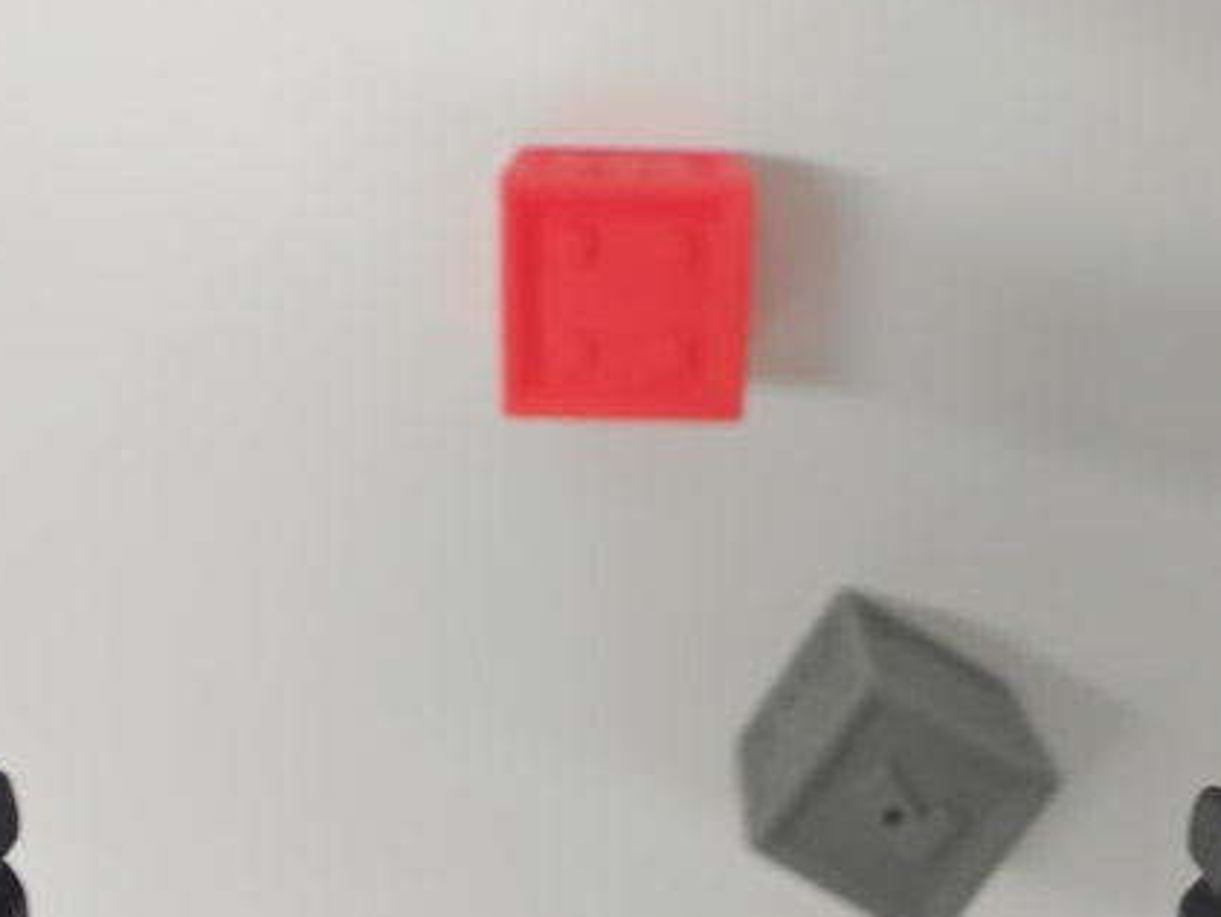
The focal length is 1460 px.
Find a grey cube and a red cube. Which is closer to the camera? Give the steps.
Grey cube: pixel (894, 767), depth ~ 34.9 cm
Red cube: pixel (625, 239), depth ~ 31.6 cm
Depths: 31.6 < 34.9
Answer: red cube
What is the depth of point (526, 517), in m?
0.388
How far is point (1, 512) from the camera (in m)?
0.388
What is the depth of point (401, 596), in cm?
39.5
